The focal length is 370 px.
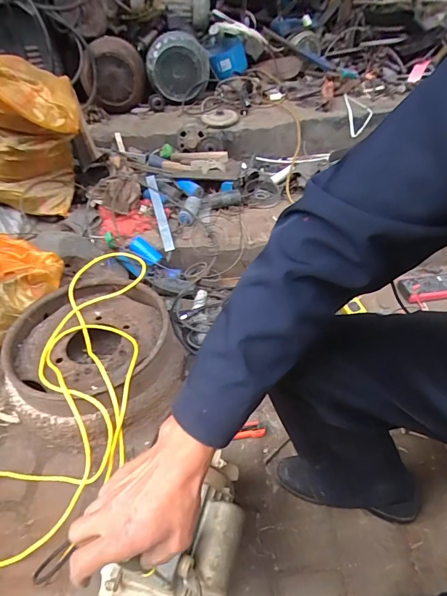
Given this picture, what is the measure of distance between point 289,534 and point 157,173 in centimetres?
121.3

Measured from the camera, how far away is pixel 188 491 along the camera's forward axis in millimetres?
340

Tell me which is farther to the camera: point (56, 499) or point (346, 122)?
point (346, 122)

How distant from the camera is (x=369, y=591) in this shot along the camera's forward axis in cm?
64.9

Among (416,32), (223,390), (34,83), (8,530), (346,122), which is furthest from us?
(416,32)

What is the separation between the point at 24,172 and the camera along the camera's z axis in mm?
1222

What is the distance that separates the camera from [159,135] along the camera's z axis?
1.537 m

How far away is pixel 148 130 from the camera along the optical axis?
1.583m

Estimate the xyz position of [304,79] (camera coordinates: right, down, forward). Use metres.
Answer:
(0.375, -1.014, 1.740)

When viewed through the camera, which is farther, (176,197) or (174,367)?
(176,197)

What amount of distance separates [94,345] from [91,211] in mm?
534

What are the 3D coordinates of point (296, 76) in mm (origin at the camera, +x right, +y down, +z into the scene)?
(342, -1030, 1741)

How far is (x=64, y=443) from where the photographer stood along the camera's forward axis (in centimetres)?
86.3

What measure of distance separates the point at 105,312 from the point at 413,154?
3.043 feet

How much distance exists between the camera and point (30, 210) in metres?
1.268

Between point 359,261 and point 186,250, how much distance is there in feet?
3.119

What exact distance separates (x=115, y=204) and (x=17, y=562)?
96.6cm

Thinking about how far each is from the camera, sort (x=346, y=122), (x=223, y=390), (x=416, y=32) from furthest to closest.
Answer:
(x=416, y=32)
(x=346, y=122)
(x=223, y=390)

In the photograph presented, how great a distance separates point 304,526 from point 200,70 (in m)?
1.693

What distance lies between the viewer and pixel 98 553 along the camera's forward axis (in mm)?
331

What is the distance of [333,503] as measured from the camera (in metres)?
0.679

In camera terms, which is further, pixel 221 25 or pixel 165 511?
pixel 221 25

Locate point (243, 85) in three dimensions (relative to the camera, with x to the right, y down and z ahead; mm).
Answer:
(84, -907, 1600)
